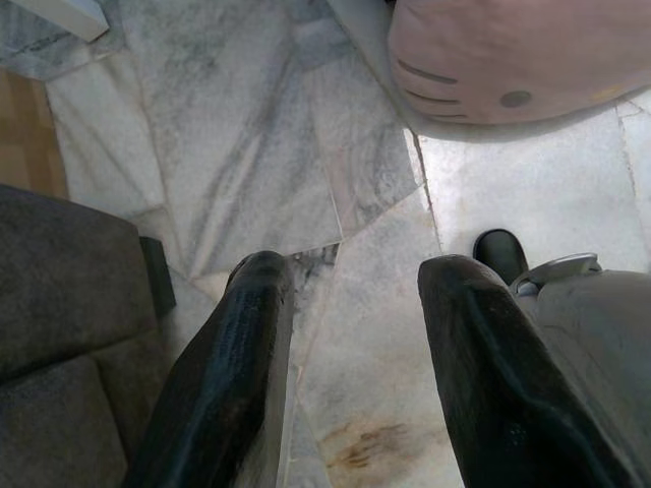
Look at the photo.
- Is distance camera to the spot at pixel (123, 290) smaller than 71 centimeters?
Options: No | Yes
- Yes
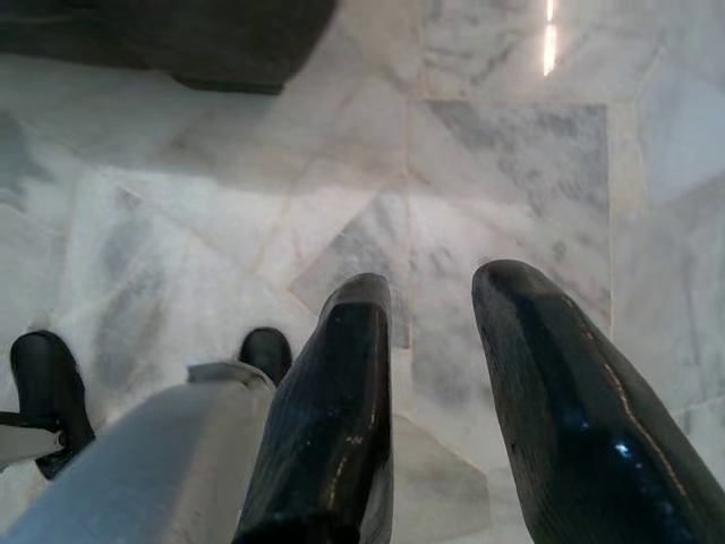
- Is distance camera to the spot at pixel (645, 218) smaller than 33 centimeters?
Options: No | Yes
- No
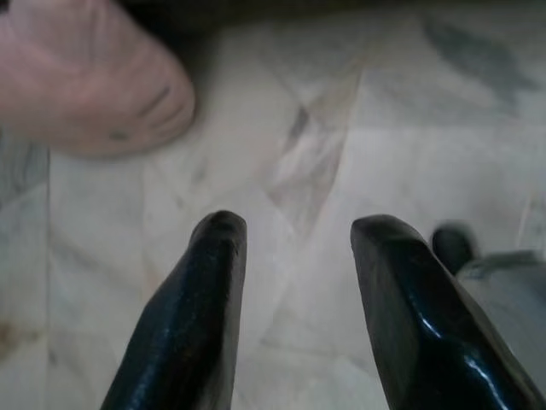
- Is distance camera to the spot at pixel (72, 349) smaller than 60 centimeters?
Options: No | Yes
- No
